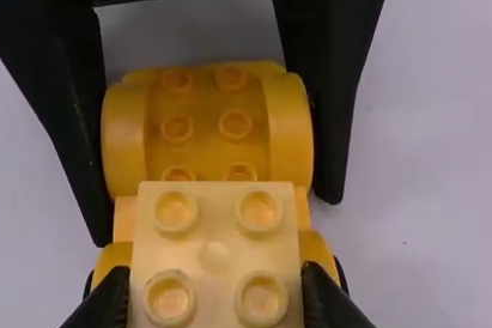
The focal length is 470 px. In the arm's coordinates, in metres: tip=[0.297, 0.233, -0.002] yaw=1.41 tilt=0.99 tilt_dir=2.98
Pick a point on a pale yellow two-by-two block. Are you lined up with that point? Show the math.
Pale yellow two-by-two block: at (213, 240)
Where the gripper would land if lowered straight down: (215, 291)
Gap right in the image ≈ 0.000 m
Gap up in the image ≈ 0.008 m
Image right, in the arm's axes = (cos(yaw), sin(yaw)) = (cos(1.41), sin(1.41)) = (0.160, 0.987)
Image up, in the arm's axes = (-sin(yaw), cos(yaw)) = (-0.987, 0.160)
Move = gap right * image right + gap up * image up = 0.000 * (0.160, 0.987) + 0.008 * (-0.987, 0.160) = (-0.008, 0.001) m
Goal = tip + move = (0.297, 0.233) + (-0.008, 0.001) = (0.289, 0.234) m
Length of the move = sqrt((-0.008)^2 + 0.001^2) = 0.008 m
Lined up (within 0.02 m)? 0.008 < 0.02, so yes
